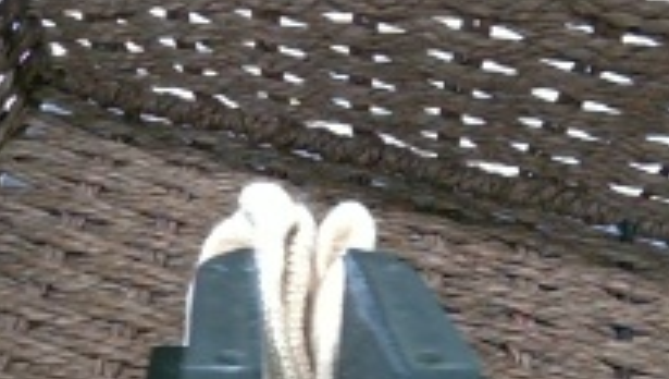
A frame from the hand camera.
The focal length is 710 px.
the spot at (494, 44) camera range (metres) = 0.174
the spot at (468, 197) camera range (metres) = 0.213
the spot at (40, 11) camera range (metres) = 0.202
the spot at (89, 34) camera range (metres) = 0.205
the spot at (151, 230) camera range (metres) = 0.200
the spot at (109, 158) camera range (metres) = 0.213
